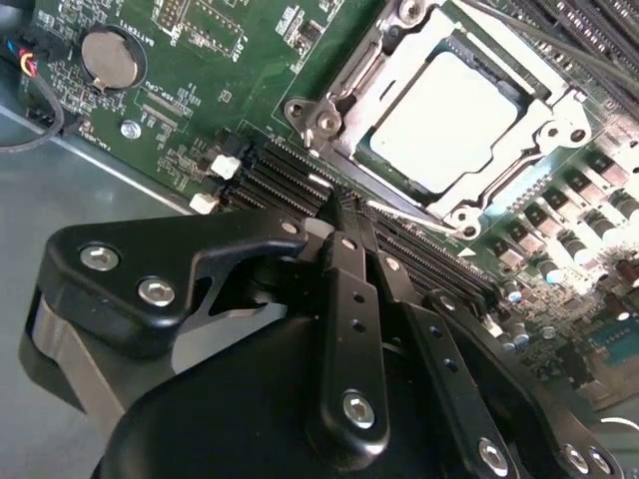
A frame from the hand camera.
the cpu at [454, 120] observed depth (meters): 0.144
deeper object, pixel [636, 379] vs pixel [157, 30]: pixel [636, 379]
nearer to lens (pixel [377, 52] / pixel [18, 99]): pixel [377, 52]
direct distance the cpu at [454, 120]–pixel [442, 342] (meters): 0.089
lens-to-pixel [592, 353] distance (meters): 0.214
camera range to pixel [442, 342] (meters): 0.091
